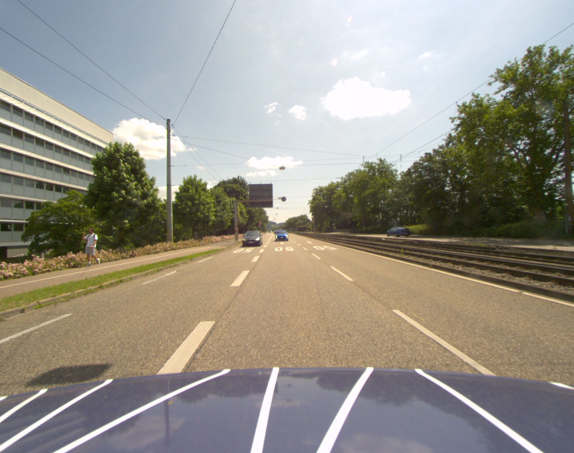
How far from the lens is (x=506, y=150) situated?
2821 centimetres

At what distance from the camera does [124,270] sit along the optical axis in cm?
1258

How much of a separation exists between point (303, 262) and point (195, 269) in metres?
5.37

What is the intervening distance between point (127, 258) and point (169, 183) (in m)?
9.89

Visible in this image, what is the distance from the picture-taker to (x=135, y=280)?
9.78 meters

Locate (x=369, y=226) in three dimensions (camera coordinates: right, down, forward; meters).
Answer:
(21.99, -0.05, 75.62)

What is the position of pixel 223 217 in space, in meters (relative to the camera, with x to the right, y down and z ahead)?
(-9.51, -1.38, 40.95)

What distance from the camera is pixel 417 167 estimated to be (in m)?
38.5

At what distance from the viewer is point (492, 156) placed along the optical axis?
83.8 ft

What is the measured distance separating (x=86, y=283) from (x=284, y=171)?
2498 cm

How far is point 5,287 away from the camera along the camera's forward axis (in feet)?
28.7

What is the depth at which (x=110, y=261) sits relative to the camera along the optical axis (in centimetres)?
1474

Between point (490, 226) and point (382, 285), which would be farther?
point (490, 226)

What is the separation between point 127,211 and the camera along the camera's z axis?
17405 mm

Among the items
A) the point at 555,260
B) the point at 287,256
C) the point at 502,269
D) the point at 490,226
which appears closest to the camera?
the point at 502,269

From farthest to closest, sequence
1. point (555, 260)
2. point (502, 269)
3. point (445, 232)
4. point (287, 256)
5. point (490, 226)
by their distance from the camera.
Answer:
point (445, 232)
point (490, 226)
point (287, 256)
point (555, 260)
point (502, 269)

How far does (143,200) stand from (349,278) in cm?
1485

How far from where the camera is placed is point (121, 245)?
17.9m

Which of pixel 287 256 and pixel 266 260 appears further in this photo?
pixel 287 256

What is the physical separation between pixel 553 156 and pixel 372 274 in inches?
1135

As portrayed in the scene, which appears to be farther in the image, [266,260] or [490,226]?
[490,226]

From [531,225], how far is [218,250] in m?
28.4

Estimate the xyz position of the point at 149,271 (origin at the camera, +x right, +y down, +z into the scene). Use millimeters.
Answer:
(-5630, 1844, 11079)
